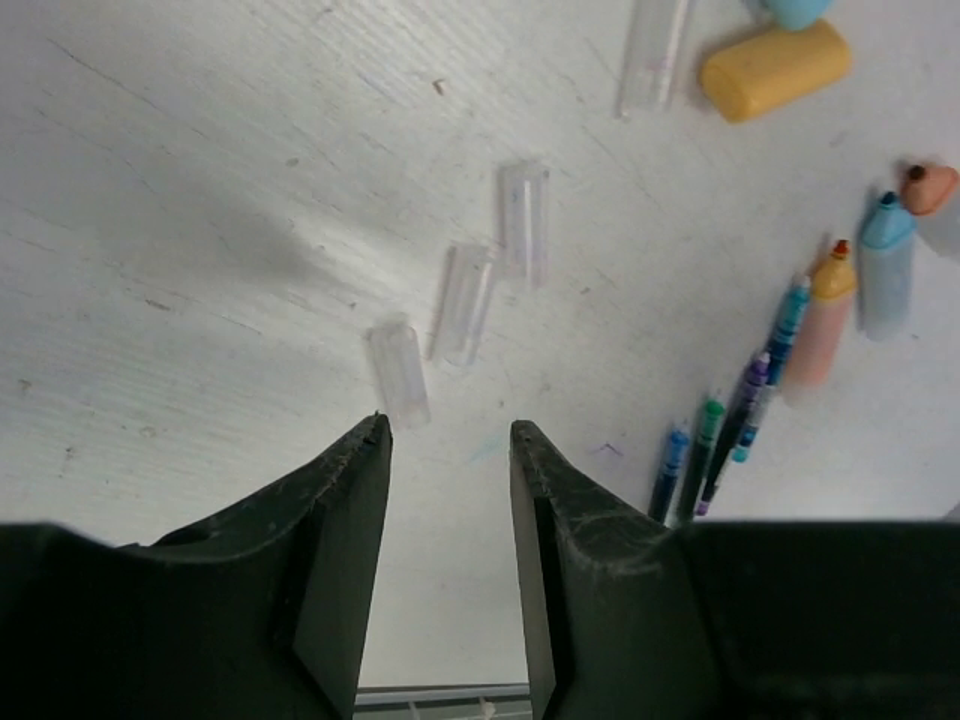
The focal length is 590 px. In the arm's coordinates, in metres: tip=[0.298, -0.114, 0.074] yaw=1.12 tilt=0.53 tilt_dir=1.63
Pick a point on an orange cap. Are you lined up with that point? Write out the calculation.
Orange cap: at (932, 183)
Where the gripper would land: (373, 325)
Error right in the picture ≈ 0.248 m
Error up in the picture ≈ 0.014 m
Picture right, in the arm's axes = (cos(yaw), sin(yaw)) = (cos(1.12), sin(1.12)) = (0.436, 0.900)
Picture up, in the arm's axes = (-sin(yaw), cos(yaw)) = (-0.900, 0.436)
Move = error right · picture right + error up · picture up = 0.248 · (0.436, 0.900) + 0.014 · (-0.900, 0.436) = (0.096, 0.229) m
Target = tip + move = (0.298, -0.114) + (0.096, 0.229) = (0.394, 0.115) m
Distance to move = √(0.096² + 0.229²) = 0.248 m
Lined up (within 0.02 m)? 0.248 ≥ 0.02, so no
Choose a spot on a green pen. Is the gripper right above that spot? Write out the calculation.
Green pen: at (711, 416)
Where the gripper would land: (373, 325)
Error right in the picture ≈ 0.167 m
Error up in the picture ≈ -0.098 m
Picture right, in the arm's axes = (cos(yaw), sin(yaw)) = (cos(1.12), sin(1.12)) = (0.436, 0.900)
Picture up, in the arm's axes = (-sin(yaw), cos(yaw)) = (-0.900, 0.436)
Move = error right · picture right + error up · picture up = 0.167 · (0.436, 0.900) + (-0.098) · (-0.900, 0.436) = (0.161, 0.108) m
Target = tip + move = (0.298, -0.114) + (0.161, 0.108) = (0.459, -0.006) m
Distance to move = √(0.161² + 0.108²) = 0.194 m
Lined up (within 0.02 m)? 0.194 ≥ 0.02, so no
